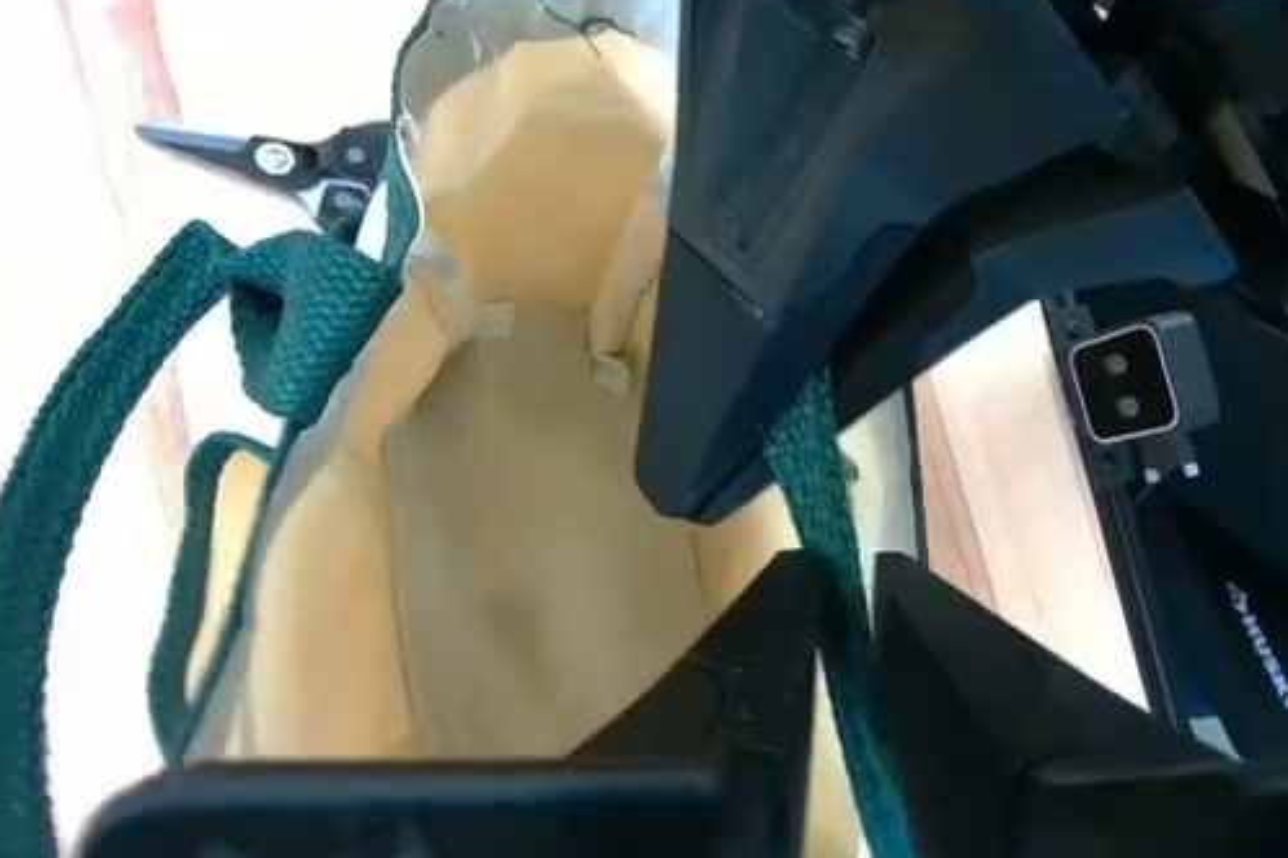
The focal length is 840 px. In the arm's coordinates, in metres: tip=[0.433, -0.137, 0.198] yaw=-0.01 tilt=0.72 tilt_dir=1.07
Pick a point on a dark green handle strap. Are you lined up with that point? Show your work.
Dark green handle strap: pixel (818, 474)
Spot straight below the gripper: (590, 641)
Error right in the picture ≈ -0.007 m (measured in the arm's xy plane; from this camera angle, the point appears right of the landing spot)
Error up in the picture ≈ 0.013 m
Picture right, in the arm's axes = (cos(yaw), sin(yaw)) = (cos(-0.01), sin(-0.01)) = (1.000, -0.010)
Picture up, in the arm's axes = (-sin(yaw), cos(yaw)) = (0.010, 1.000)
Move = error right × picture right + error up × picture up = -0.007 × (1.000, -0.010) + 0.013 × (0.010, 1.000) = (-0.007, 0.013) m
Target = tip + move = (0.433, -0.137) + (-0.007, 0.013) = (0.426, -0.124) m
Distance to move = √((-0.007)² + 0.013²) = 0.015 m
Lined up (within 0.02 m)? 0.015 < 0.02, so yes
